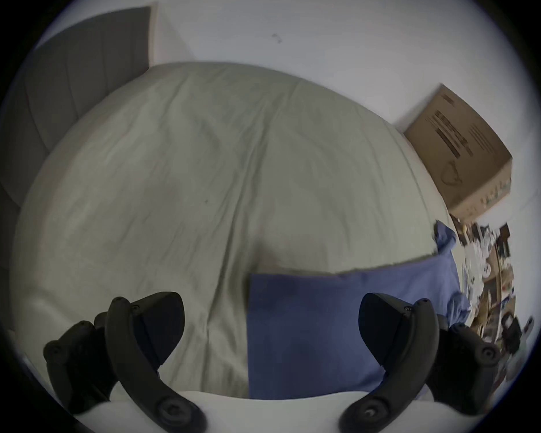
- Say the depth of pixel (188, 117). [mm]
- 241 millimetres
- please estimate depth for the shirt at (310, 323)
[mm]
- 138 millimetres
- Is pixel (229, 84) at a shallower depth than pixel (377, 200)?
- no
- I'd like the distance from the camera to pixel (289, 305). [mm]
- 144 millimetres
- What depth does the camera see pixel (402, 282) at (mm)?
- 191 millimetres
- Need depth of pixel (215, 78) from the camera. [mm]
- 363 millimetres
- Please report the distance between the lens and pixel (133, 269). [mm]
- 118 millimetres
